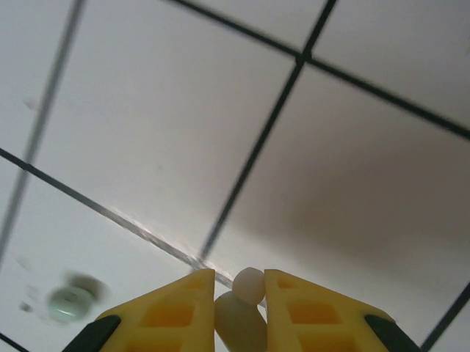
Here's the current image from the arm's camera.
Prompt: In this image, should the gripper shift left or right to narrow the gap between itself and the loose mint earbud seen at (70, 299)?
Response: left

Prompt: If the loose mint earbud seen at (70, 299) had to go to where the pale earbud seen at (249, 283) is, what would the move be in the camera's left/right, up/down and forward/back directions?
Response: right: 8.4 cm, then up: 2.8 cm, then back: 5.4 cm

